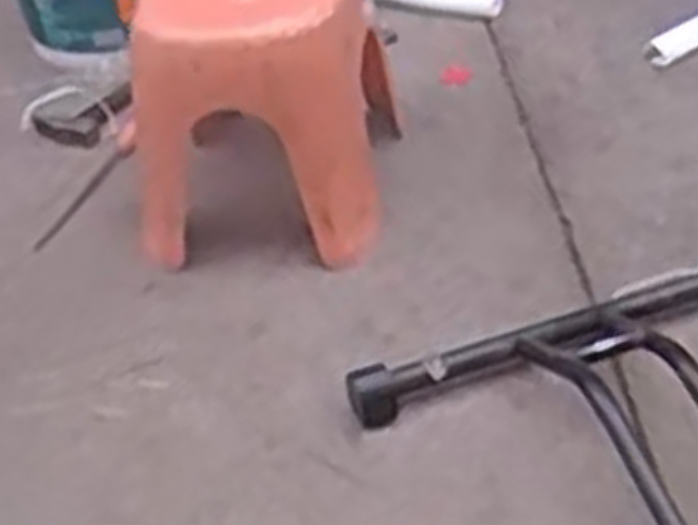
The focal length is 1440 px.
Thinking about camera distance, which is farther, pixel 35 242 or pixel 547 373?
pixel 35 242

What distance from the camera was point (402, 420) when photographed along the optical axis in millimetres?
1242

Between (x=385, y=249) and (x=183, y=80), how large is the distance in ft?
0.909

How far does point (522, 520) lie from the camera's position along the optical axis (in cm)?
113.5

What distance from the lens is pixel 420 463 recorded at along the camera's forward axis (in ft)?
3.965

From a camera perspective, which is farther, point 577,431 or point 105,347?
point 105,347

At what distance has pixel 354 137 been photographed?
56.71 inches

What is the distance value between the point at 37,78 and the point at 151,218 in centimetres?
41.4

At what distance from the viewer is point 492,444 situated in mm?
1216

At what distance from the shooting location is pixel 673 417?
1.207m

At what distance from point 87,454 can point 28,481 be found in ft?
0.177

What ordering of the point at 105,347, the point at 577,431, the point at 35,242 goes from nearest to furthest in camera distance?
the point at 577,431
the point at 105,347
the point at 35,242

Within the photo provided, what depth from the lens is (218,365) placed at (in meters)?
1.345

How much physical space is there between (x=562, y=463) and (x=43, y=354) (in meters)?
0.521

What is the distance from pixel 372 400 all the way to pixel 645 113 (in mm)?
592

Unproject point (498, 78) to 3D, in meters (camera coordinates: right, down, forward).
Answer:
(0.180, -0.221, 1.745)

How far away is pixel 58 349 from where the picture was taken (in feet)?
4.589

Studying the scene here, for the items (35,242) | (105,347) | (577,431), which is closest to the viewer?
(577,431)

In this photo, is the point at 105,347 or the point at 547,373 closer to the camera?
the point at 547,373

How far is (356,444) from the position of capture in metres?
1.225

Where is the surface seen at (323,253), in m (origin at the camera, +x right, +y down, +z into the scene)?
(-0.025, -0.009, 1.456)

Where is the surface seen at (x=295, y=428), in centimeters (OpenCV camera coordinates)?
(-4.7, 14.6, 127.0)

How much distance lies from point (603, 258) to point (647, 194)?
0.304ft
